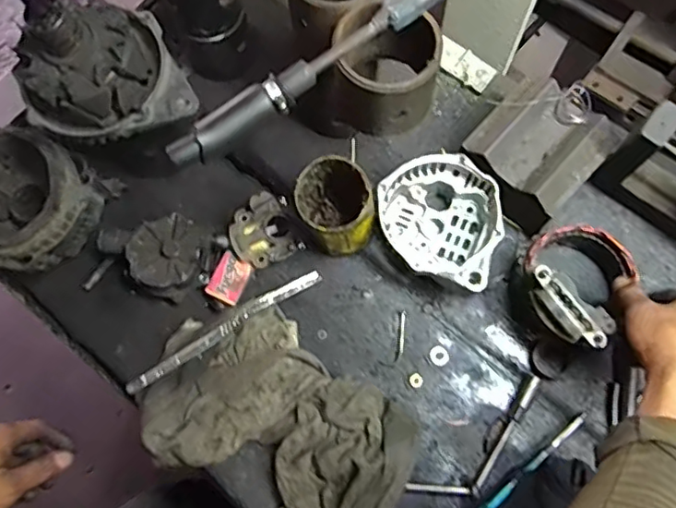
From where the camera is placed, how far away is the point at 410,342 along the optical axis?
0.622m

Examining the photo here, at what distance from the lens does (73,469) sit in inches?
55.54

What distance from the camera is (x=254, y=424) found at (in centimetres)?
59.4

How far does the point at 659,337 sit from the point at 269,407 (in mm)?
372

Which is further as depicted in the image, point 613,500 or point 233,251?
point 233,251

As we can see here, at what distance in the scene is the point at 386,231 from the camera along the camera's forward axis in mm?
606

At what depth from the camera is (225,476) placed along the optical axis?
59.8cm

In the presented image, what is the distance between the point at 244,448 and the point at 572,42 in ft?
3.490

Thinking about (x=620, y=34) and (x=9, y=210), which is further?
(x=620, y=34)

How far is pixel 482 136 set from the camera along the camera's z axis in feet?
1.971

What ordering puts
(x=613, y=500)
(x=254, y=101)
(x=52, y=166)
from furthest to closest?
(x=52, y=166)
(x=254, y=101)
(x=613, y=500)

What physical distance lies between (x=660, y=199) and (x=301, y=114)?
41.6 cm

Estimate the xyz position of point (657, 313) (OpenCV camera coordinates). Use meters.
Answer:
(0.270, 0.050, 0.480)

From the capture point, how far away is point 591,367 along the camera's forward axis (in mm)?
606

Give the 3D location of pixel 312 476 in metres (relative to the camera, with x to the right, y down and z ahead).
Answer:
(-0.025, 0.218, 0.563)

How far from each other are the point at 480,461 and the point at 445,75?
1.464 feet

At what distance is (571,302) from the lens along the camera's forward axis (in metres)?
0.520

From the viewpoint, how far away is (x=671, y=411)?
0.411 meters

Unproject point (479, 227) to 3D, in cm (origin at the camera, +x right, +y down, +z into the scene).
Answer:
(15.9, -2.9, 64.1)

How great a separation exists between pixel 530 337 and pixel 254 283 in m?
0.313

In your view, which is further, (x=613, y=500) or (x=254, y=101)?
(x=254, y=101)

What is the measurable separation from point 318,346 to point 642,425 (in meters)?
0.331

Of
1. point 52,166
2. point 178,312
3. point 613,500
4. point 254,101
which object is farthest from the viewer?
point 178,312
